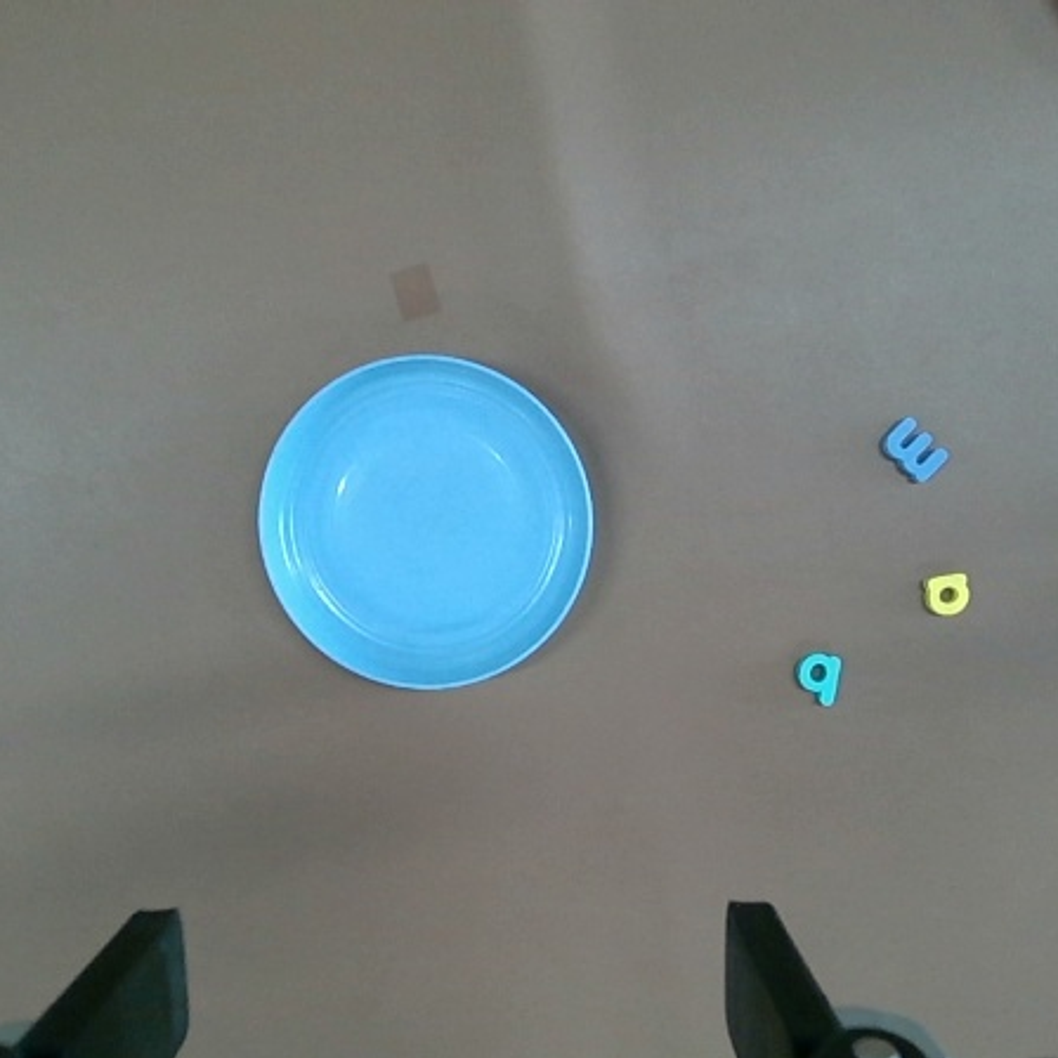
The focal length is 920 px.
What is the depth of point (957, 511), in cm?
55.8
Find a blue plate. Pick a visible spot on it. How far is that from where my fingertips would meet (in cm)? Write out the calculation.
Where the fingertips would meet: at (460, 923), depth: about 16.4 cm
Blue plate: at (423, 501), depth: about 55.8 cm
Forward = object depth - fingertip depth = 55.8 - 16.4 = 39.4 cm
Right of the fingertips: about -4.7 cm
Down from the fingertips: about -10.8 cm
Distance = sqrt(forward^2 + right^2 + down^2) = sqrt(39.4^2 + (-4.7)^2 + (-10.8)^2) = 41.1 cm
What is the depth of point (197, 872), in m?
0.60
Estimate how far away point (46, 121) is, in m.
0.54
